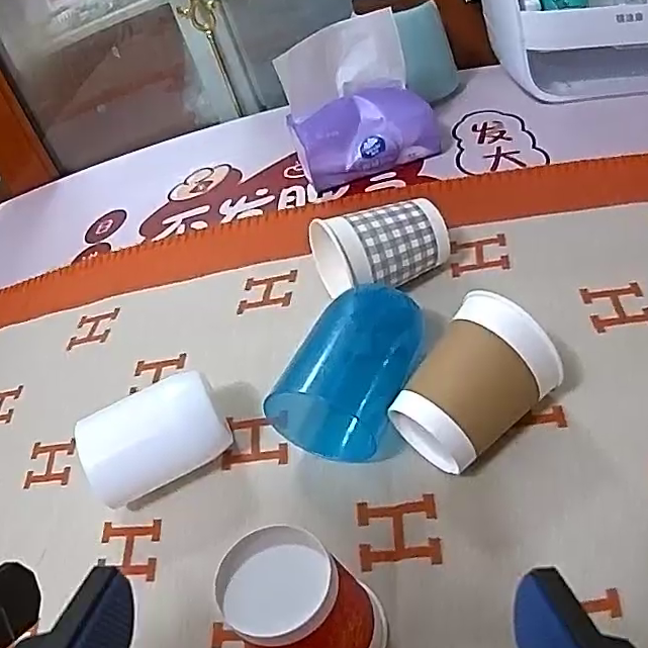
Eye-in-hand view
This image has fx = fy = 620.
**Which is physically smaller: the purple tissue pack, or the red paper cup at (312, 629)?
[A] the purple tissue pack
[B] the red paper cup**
[B] the red paper cup

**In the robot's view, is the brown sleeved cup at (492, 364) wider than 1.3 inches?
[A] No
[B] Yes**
[B] Yes

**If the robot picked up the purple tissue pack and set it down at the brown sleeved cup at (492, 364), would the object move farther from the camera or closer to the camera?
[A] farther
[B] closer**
[B] closer

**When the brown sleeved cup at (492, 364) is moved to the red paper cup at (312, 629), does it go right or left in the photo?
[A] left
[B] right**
[A] left

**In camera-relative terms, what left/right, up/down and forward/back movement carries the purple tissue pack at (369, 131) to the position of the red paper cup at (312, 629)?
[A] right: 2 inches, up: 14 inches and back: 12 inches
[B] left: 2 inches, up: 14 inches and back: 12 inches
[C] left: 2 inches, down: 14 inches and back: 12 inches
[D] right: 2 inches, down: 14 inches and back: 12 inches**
[C] left: 2 inches, down: 14 inches and back: 12 inches

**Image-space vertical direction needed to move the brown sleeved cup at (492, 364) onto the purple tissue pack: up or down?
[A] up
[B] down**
[A] up

